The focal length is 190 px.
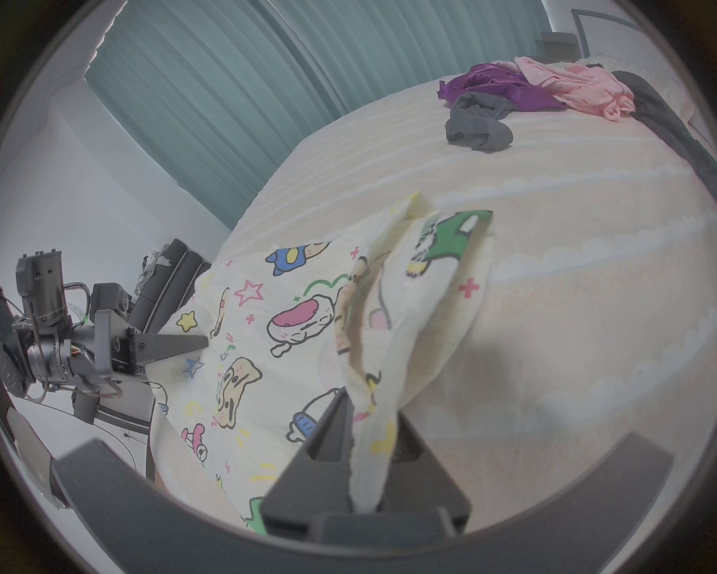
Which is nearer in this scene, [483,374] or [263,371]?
[483,374]

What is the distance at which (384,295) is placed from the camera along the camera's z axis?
7.6 cm

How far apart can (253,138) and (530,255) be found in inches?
70.50

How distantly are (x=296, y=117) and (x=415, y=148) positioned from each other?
139.7 centimetres

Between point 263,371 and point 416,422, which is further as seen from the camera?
point 263,371

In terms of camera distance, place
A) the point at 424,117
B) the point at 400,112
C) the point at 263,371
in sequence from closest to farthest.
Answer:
the point at 263,371 < the point at 424,117 < the point at 400,112

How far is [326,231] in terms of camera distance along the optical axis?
0.21 meters

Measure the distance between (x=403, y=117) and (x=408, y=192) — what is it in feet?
1.13

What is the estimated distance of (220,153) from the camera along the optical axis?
3.899 feet

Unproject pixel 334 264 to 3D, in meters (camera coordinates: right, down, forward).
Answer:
(-0.014, -0.014, 0.118)

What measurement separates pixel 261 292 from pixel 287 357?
55mm

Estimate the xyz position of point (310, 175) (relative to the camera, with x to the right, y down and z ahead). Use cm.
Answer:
(-10.3, -24.0, 37.4)

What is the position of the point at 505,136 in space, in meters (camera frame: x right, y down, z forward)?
(0.149, -0.153, 0.134)

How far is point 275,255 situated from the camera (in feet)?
0.48

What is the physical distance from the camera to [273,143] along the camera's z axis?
1.21 meters

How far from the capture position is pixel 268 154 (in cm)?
127.8

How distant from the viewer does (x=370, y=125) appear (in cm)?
41.9

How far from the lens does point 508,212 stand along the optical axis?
111 mm

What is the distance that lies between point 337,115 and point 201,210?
1530mm

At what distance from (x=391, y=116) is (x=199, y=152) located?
1.75 m

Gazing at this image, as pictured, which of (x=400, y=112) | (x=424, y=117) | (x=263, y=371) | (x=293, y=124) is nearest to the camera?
(x=263, y=371)

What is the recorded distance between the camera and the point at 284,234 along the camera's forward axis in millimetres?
261

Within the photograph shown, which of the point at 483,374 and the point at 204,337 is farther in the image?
the point at 204,337
